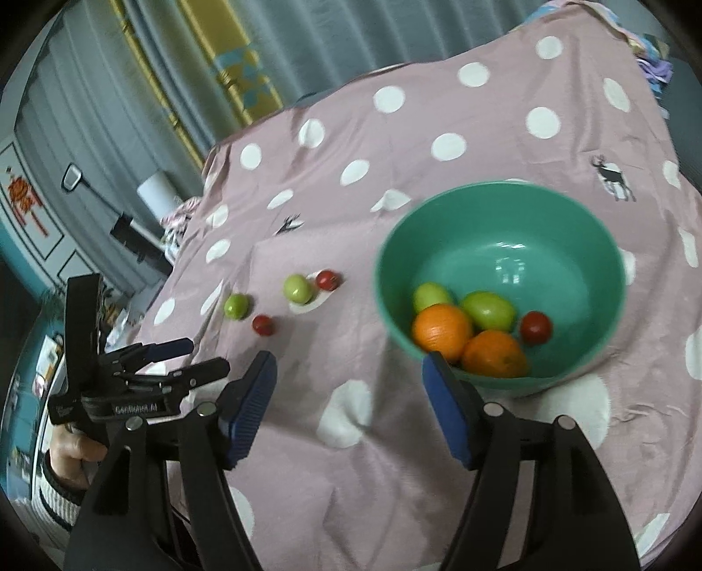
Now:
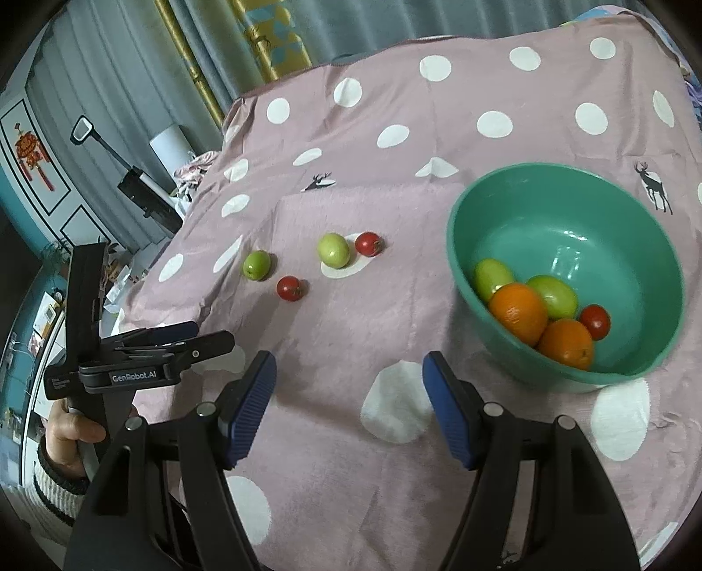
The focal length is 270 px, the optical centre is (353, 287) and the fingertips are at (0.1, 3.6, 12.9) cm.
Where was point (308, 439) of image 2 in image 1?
[279, 449]
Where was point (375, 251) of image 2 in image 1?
[333, 286]
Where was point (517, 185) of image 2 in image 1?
[452, 209]
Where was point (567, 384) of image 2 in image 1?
[494, 392]
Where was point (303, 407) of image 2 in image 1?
[276, 423]
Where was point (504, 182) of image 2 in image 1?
[437, 208]
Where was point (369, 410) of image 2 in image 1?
[324, 422]
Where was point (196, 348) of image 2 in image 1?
[193, 376]
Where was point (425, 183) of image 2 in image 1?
[375, 218]
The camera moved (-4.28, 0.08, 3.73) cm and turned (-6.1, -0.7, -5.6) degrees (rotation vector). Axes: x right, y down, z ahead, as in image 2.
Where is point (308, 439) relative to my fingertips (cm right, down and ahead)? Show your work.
Match in image 1: (279, 449)
Lens distortion: too large to triangulate
Depth by eye: about 16.9 cm
Right of the camera: about -3.2 cm
Down from the camera: about 10.8 cm
From the fingertips = (right, down, depth) - fingertips = (-3.2, 10.8, 16.9) - (0.1, 3.6, 12.9) = (-3.3, 7.2, 4.0) cm
Is that point where the fingertips would close? no
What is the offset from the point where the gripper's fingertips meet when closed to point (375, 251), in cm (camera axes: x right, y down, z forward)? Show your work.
Match in image 1: (333, 286)
Lens distortion: small
Corrected for the turn = (333, 286) rotated by (6.1, 0.7, 5.6) degrees = (338, 255)
Disparity in x = 338 - 375 = -37 px
Pixels from centre = 338 - 353 = -15 px
Depth = (focal length * move right - pixels from centre * move ahead) / disparity = (270 * (-4.28) - (-15) * 3.73) / (-37) = (-1155.6 - (-55.95)) / (-37) = -1099.65 / (-37) = 29.7 cm
Right of the camera = (x - centre x) * depth / focal length = (375 - 353) * 29.7 / 270 = 2.4 cm
Down from the camera = (y - centre y) * depth / focal length = (251 - 287) * 29.7 / 270 = -4.0 cm
From the fingertips = (right, down, depth) - fingertips = (2.4, -4.0, 29.7) - (0.1, 3.6, 12.9) = (2.3, -7.6, 16.8) cm
Is that point where the fingertips would close? no
